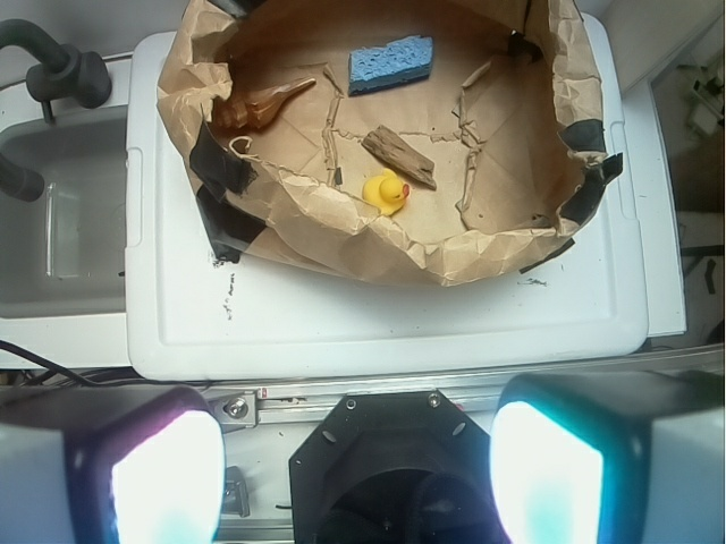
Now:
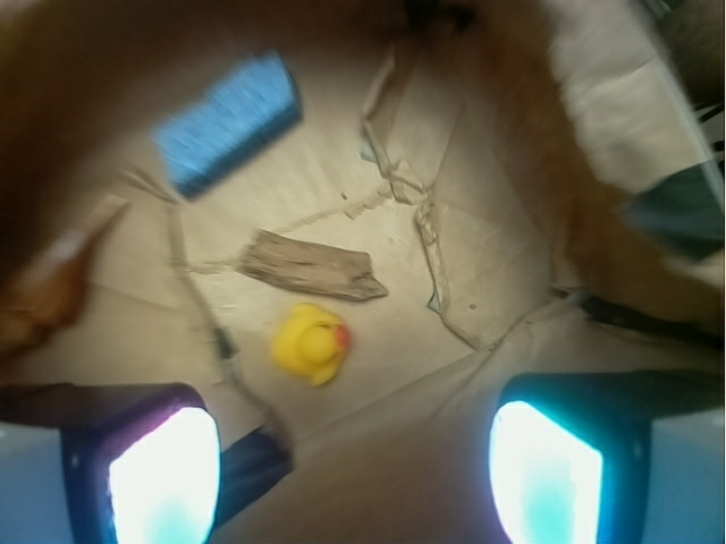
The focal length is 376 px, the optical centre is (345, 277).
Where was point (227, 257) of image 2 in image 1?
[357, 133]
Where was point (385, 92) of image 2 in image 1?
[479, 79]
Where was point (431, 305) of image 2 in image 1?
[457, 205]
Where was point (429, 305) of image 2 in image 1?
[456, 205]
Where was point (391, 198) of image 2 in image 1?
[459, 140]
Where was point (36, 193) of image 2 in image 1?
[271, 56]
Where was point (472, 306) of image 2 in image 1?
[480, 215]
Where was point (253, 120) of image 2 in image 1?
[405, 66]
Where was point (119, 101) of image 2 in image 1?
[337, 28]
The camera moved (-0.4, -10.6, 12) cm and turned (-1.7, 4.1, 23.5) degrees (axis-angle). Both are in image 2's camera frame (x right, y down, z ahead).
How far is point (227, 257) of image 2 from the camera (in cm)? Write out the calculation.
Same point in image 1: (357, 133)
Lens distortion: small
Corrected for the turn = (357, 133) rotated by (1.7, -4.1, -23.5) degrees = (269, 132)
Parallax in y = 132 - 257 = -125 px
Pixels from centre = 132 - 277 = -145 px
Depth = (focal length * move down - pixels from centre * move ahead) / parallax = (376 * (-10.6) - (-145) * 12) / (-125) = (-3985.6 - (-1740)) / (-125) = -2245.6 / (-125) = 18.0 cm
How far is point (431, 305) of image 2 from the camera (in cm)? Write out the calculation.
Same point in image 1: (457, 205)
Lens distortion: small
Corrected for the turn = (457, 205) rotated by (1.7, -4.1, -23.5) degrees = (390, 162)
Parallax in y = 162 - 305 = -143 px
Pixels from centre = 162 - 277 = -115 px
Depth = (focal length * move down - pixels from centre * move ahead) / parallax = (376 * (-10.6) - (-115) * 12) / (-143) = (-3985.6 - (-1380)) / (-143) = -2605.6 / (-143) = 18.2 cm
